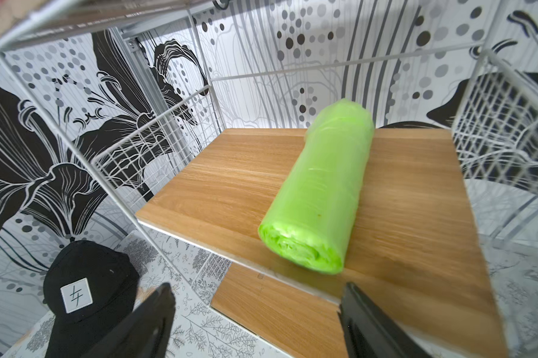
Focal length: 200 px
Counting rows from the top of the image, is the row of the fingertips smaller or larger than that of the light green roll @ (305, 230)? Larger.
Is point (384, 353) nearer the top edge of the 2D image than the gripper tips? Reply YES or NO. NO.
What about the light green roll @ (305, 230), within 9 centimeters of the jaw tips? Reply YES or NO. YES.
